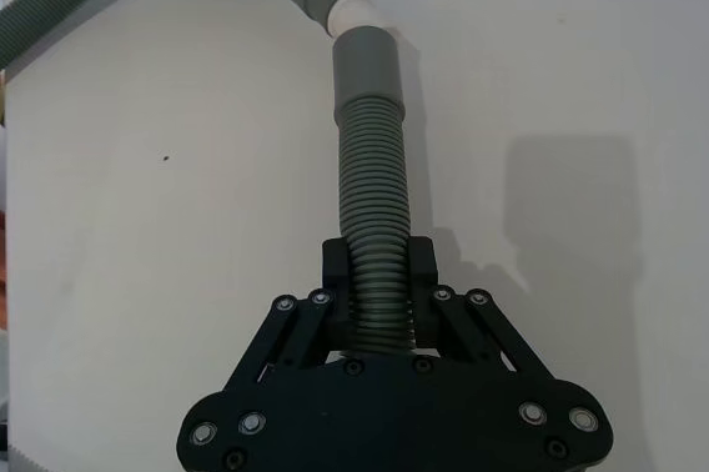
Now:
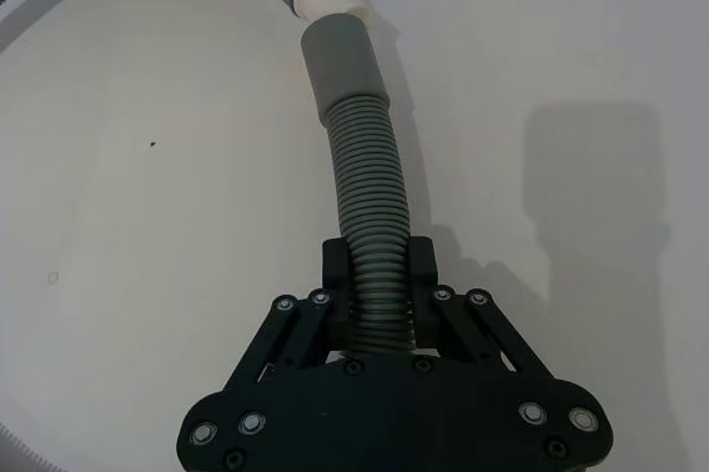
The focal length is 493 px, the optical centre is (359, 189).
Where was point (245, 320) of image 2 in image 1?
hidden
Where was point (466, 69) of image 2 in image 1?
[483, 91]
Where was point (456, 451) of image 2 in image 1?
on the gripper
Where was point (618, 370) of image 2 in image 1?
[642, 376]
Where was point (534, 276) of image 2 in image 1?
[558, 286]
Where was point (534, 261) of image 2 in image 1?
[557, 272]
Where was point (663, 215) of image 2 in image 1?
[677, 228]
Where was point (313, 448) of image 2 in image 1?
on the gripper
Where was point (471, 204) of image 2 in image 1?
[494, 218]
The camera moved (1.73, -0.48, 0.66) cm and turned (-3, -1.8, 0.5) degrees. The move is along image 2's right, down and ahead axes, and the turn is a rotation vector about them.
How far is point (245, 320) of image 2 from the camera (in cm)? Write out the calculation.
In image 1: hidden, so can't triangulate
Estimated depth ≈ 18.4 cm
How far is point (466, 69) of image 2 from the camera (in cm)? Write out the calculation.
In image 1: (483, 91)
Lens distortion: small
With the camera's turn undone = (483, 91) rotated by (3, 1.8, -0.5) degrees = (500, 62)
Disparity in x = 500 - 466 = 34 px
Pixels from centre = 500 - 359 = 141 px
Depth = (focal length * move right - pixels from centre * move ahead) / disparity = (493 * 1.73 - 141 * 0.66) / 34 = (852.89 - 93.06) / 34 = 759.83 / 34 = 22.3 cm
